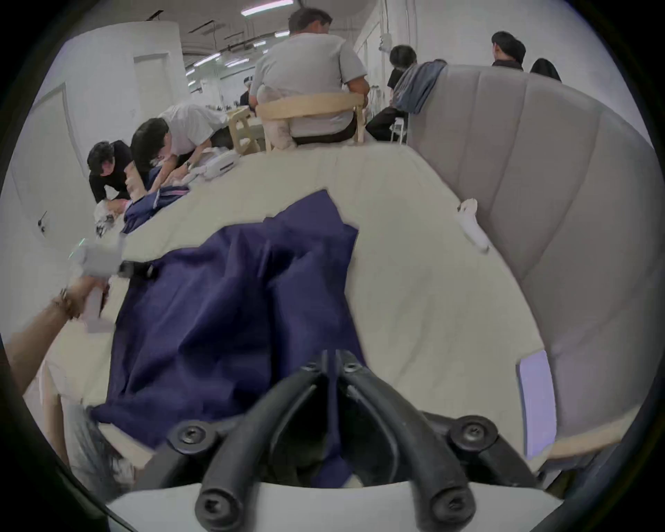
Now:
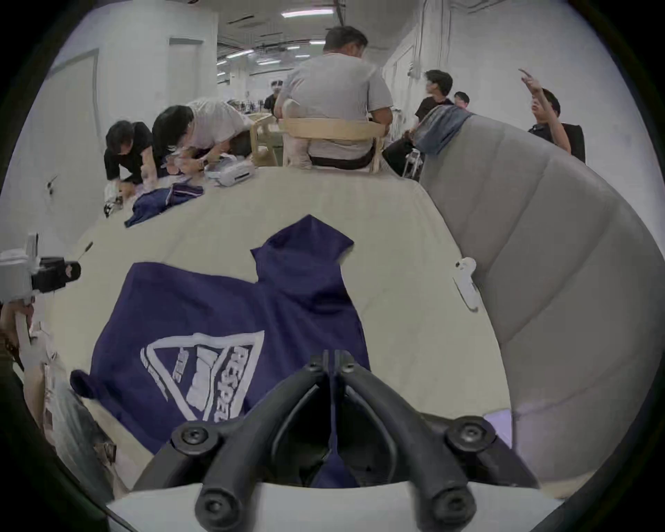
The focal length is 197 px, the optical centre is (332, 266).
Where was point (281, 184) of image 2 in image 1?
[267, 166]
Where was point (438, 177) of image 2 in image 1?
[424, 134]
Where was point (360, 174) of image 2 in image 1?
[345, 144]
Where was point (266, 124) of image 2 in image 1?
[244, 118]
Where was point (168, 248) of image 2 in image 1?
[162, 246]
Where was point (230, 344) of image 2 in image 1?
moved
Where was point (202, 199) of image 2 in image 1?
[189, 196]
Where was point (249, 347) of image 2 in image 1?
moved
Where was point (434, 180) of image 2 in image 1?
[420, 137]
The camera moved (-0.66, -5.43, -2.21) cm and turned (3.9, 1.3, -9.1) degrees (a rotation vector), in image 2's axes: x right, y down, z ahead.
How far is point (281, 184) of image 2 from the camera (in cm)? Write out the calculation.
Same point in image 1: (267, 166)
Lens distortion: too large to triangulate
Depth by eye ≈ 72.4 cm
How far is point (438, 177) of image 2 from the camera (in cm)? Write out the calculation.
Same point in image 1: (424, 134)
Lens distortion: too large to triangulate
Depth by eye ≈ 61.4 cm
